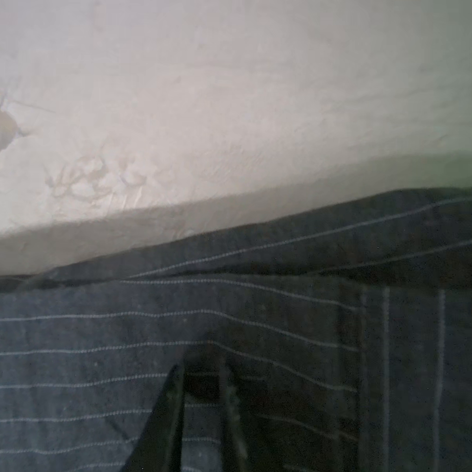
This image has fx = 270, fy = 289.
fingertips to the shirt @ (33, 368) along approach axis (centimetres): 1.2
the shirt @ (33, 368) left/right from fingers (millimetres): left 67
